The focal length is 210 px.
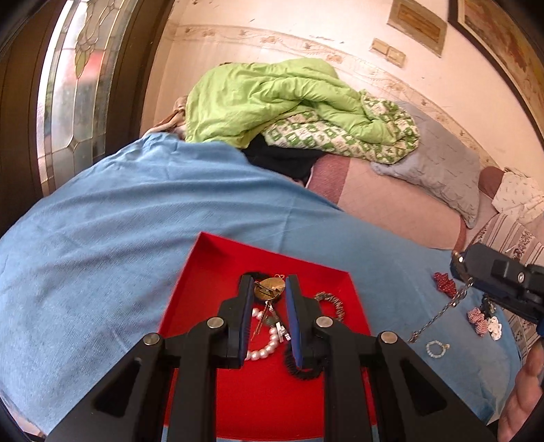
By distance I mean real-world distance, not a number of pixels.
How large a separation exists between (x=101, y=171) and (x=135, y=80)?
0.677m

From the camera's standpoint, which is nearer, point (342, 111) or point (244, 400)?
point (244, 400)

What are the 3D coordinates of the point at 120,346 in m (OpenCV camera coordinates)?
(-0.145, 0.119, 0.136)

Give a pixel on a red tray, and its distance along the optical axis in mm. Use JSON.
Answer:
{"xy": [272, 396], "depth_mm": 151}

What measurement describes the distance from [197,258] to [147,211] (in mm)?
124

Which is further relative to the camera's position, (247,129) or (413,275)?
(247,129)

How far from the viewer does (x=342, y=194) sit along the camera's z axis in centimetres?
67.2

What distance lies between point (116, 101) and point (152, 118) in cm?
27.5

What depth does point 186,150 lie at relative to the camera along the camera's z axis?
0.551 meters

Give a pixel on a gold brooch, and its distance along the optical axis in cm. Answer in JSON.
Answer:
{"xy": [270, 288], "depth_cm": 13.7}

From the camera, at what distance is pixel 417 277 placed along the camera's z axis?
1.480 feet

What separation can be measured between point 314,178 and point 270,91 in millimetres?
330

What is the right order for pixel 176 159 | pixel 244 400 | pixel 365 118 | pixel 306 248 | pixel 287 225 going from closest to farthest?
pixel 244 400 → pixel 306 248 → pixel 287 225 → pixel 176 159 → pixel 365 118

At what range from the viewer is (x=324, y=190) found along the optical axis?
68.8cm

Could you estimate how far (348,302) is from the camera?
286mm

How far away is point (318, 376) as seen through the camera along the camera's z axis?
7.07 inches

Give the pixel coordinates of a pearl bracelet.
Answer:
(263,351)

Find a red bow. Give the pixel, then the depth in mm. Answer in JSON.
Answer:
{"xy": [444, 281], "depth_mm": 426}

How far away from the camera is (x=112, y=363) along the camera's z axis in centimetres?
11.8

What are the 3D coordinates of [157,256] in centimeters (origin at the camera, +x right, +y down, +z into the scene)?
(-15.1, 4.7, 24.8)

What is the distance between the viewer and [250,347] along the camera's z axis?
0.192 metres
